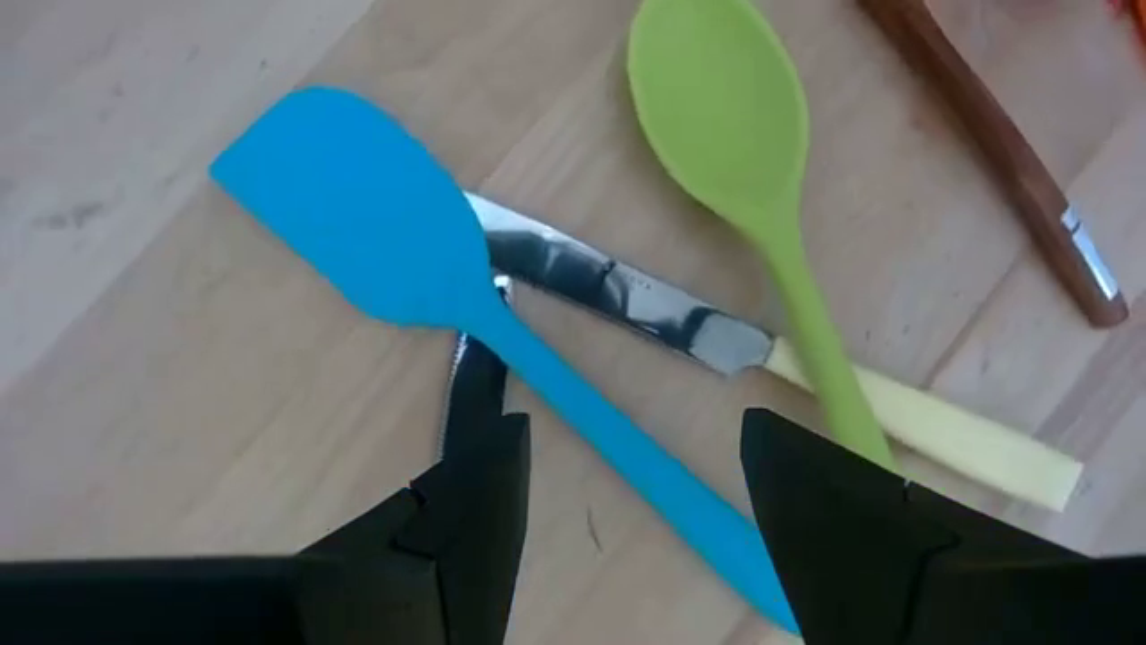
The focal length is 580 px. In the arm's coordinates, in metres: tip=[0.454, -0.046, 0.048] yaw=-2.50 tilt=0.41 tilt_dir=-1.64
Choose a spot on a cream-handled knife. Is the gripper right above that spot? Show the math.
Cream-handled knife: at (618, 303)
Spot straight below the gripper: (574, 395)
Error right in the image ≈ 0.013 m
Error up in the image ≈ 0.023 m
Image right, in the arm's axes = (cos(yaw), sin(yaw)) = (cos(-2.50), sin(-2.50)) = (-0.801, -0.598)
Image up, in the arm's axes = (-sin(yaw), cos(yaw)) = (0.598, -0.801)
Move = error right × image right + error up × image up = 0.013 × (-0.801, -0.598) + 0.023 × (0.598, -0.801) = (0.003, -0.026) m
Goal = tip + move = (0.454, -0.046) + (0.003, -0.026) = (0.457, -0.072) m
Length of the move = √(0.003² + (-0.026)²) = 0.026 m
Lined up (within 0.02 m)? 0.026 ≥ 0.02, so no
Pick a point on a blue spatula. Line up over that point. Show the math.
Blue spatula: at (378, 235)
Spot straight below the gripper: (574, 395)
Error right in the image ≈ -0.047 m
Error up in the image ≈ 0.039 m
Image right, in the arm's axes = (cos(yaw), sin(yaw)) = (cos(-2.50), sin(-2.50)) = (-0.801, -0.598)
Image up, in the arm's axes = (-sin(yaw), cos(yaw)) = (0.598, -0.801)
Move = error right × image right + error up × image up = -0.047 × (-0.801, -0.598) + 0.039 × (0.598, -0.801) = (0.061, -0.003) m
Goal = tip + move = (0.454, -0.046) + (0.061, -0.003) = (0.515, -0.049) m
Length of the move = √(0.061² + (-0.003)²) = 0.061 m
Lined up before the move (within 0.02 m)? 0.061 ≥ 0.02, so no
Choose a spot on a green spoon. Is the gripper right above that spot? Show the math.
Green spoon: at (717, 108)
Spot straight below the gripper: (574, 395)
Error right in the image ≈ 0.036 m
Error up in the image ≈ 0.073 m
Image right, in the arm's axes = (cos(yaw), sin(yaw)) = (cos(-2.50), sin(-2.50)) = (-0.801, -0.598)
Image up, in the arm's axes = (-sin(yaw), cos(yaw)) = (0.598, -0.801)
Move = error right × image right + error up × image up = 0.036 × (-0.801, -0.598) + 0.073 × (0.598, -0.801) = (0.015, -0.080) m
Goal = tip + move = (0.454, -0.046) + (0.015, -0.080) = (0.469, -0.126) m
Length of the move = √(0.015² + (-0.080)²) = 0.081 m
Lined up (within 0.02 m)? 0.081 ≥ 0.02, so no
